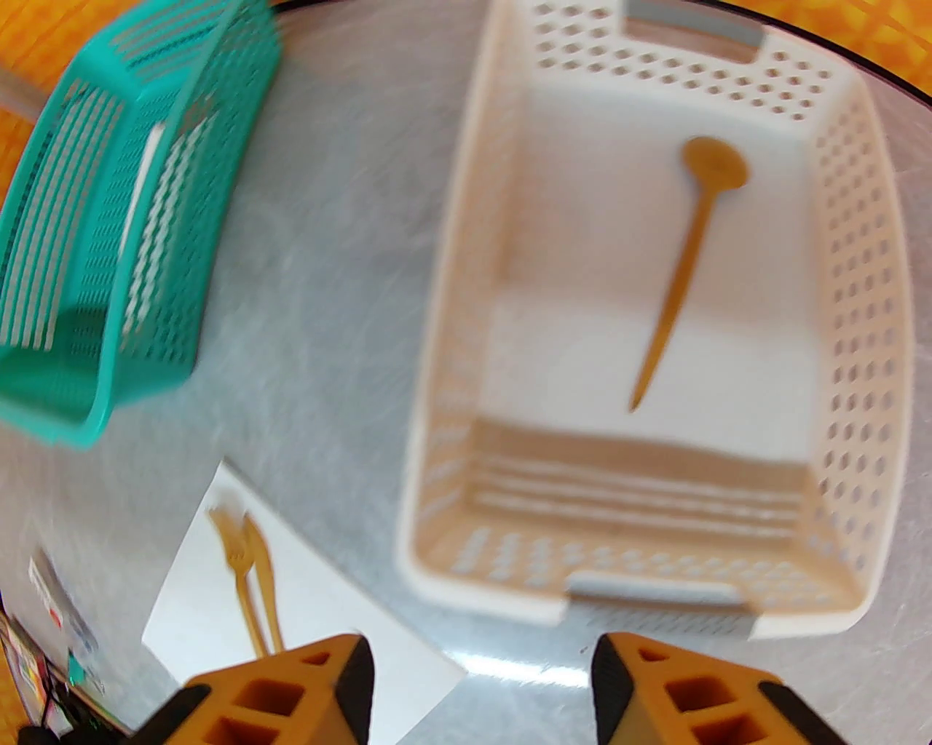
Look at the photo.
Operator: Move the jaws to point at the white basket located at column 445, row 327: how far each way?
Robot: Left by 11mm / up by 26mm.
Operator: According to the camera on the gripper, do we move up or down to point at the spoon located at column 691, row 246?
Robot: Up.
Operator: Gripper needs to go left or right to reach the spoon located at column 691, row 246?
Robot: Right.
